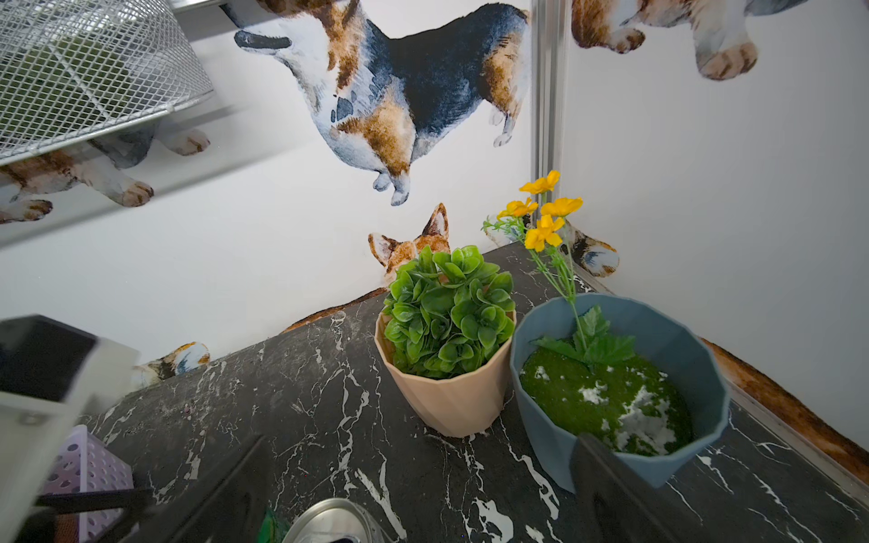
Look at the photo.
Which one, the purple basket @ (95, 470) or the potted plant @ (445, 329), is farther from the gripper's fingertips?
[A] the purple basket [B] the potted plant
[A]
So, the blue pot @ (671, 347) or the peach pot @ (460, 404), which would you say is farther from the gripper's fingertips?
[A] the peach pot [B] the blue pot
[B]
